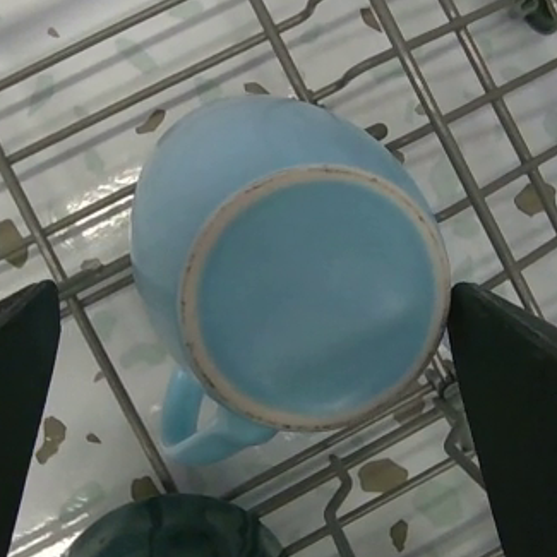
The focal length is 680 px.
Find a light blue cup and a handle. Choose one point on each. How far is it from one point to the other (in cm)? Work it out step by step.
Light blue cup: pixel (288, 259), depth ≈ 13.5 cm
Handle: pixel (228, 432), depth ≈ 16.9 cm
Difference across the image ≈ 4.7 cm
Depth difference = 16.9 - 13.5 = 3.4 cm
Straight-line distance = √(difference across the image² + depth difference²) = √(4.7² + 3.4²) = 5.8 cm
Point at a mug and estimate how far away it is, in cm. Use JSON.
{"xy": [167, 556], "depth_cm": 19.8}
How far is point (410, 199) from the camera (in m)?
0.138
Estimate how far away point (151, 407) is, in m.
0.277
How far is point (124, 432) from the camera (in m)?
0.276
